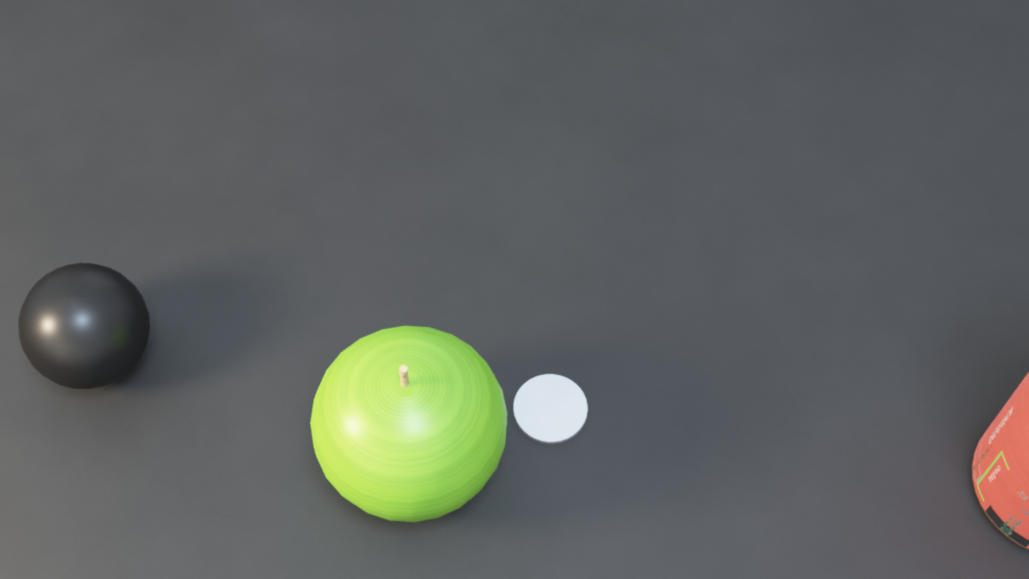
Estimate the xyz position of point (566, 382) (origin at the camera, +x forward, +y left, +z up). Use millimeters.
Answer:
(509, -18, -32)

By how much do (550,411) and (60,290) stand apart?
0.168m

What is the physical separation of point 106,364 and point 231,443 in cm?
5.0

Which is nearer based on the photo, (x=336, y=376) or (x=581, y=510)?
(x=336, y=376)

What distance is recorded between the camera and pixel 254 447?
497mm

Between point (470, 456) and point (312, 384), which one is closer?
point (470, 456)

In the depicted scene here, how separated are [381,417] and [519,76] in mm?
187

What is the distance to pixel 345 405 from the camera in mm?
447

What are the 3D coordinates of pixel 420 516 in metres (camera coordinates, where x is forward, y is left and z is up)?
(0.458, 0.030, -0.071)

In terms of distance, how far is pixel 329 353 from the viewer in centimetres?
51.5

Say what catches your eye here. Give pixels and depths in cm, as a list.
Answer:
- coin [550, 408]: 50.4 cm

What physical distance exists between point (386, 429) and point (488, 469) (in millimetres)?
38

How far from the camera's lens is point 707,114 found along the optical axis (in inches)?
22.39

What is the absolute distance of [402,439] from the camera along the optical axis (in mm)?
441

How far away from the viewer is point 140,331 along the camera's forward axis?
19.24 inches

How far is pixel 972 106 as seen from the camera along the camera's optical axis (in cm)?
57.3

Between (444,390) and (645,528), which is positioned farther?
(645,528)

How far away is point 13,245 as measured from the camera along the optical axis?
1.756ft
